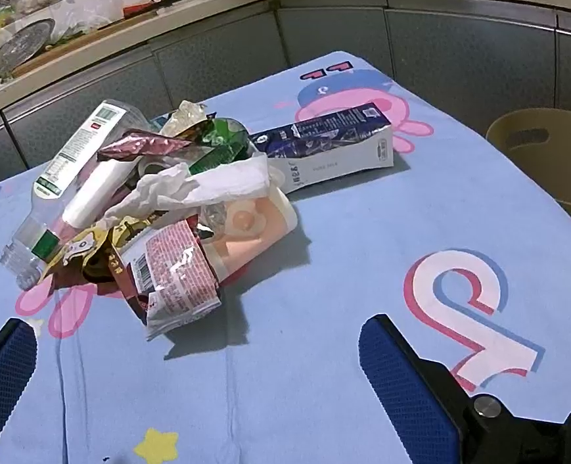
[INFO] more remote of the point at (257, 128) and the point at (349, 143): The point at (257, 128)
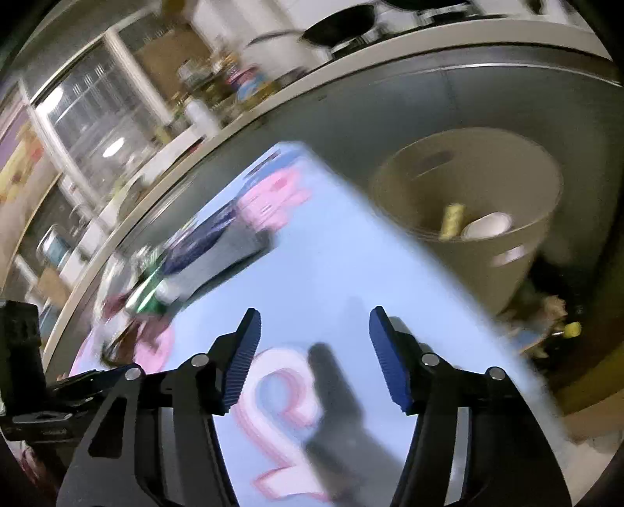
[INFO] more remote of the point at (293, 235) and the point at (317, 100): The point at (317, 100)
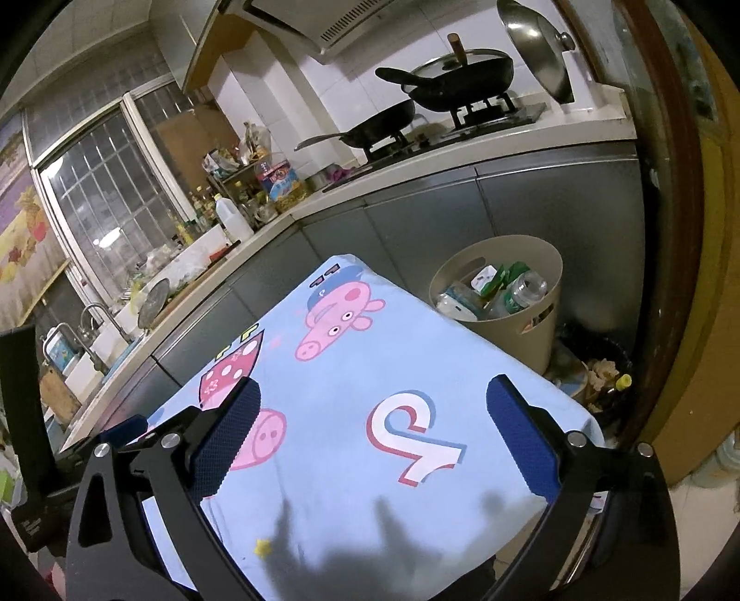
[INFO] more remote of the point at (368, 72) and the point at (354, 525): The point at (368, 72)
